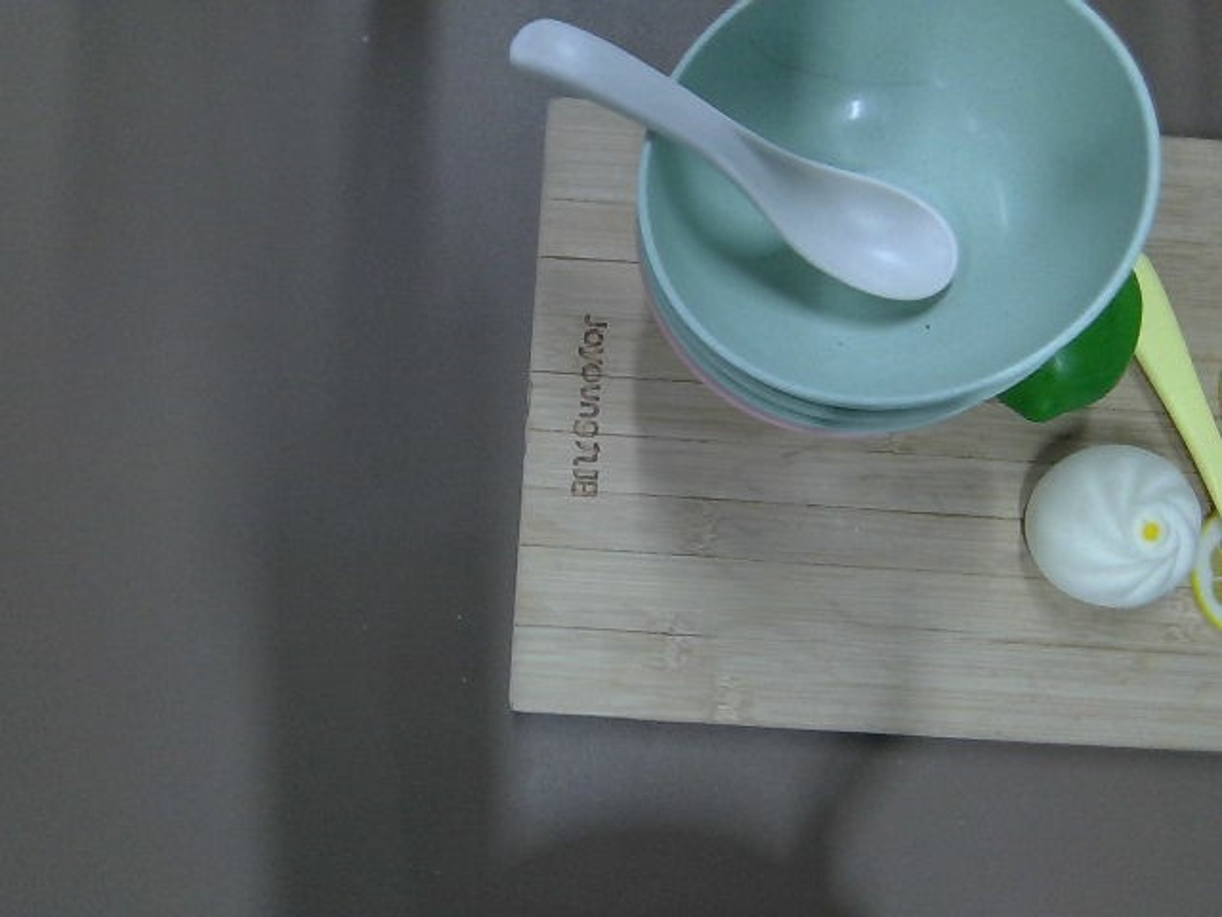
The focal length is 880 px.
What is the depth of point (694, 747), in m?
0.353
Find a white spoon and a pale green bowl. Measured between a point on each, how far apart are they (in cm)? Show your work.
White spoon: pixel (863, 230), depth ≈ 28.2 cm
Pale green bowl: pixel (1007, 109), depth ≈ 26.9 cm
Offset in the image plane ≈ 5.3 cm
Depth offset = 28.2 - 26.9 = 1.3 cm
Total distance = sqrt(offset in the image plane^2 + depth offset^2) = sqrt(5.3^2 + 1.3^2) = 5.5 cm
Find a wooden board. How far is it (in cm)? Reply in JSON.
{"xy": [753, 574], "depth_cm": 34.6}
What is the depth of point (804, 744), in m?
0.352
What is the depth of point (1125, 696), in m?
0.345
